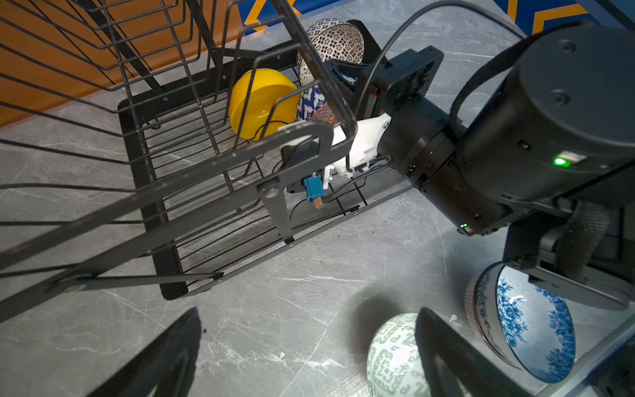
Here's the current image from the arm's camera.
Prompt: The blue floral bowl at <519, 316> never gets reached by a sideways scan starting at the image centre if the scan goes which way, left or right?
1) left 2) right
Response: 1

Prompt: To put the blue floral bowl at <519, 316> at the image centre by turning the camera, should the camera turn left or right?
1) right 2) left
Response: 1

